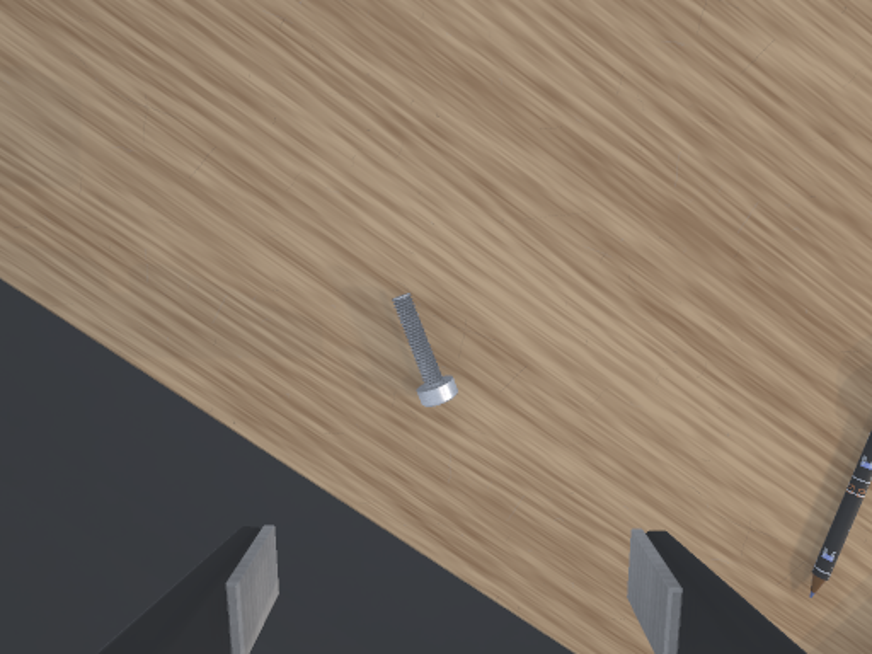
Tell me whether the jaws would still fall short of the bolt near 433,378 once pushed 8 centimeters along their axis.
Yep
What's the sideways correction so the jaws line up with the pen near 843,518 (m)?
Probably 0.20 meters to the right.
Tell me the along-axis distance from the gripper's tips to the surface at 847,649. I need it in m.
The surface at 847,649: 0.16 meters.
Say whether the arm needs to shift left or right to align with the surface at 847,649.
Right, I think.
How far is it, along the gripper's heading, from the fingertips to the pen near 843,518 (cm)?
15 centimeters or so.
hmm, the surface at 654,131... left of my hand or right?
Right.
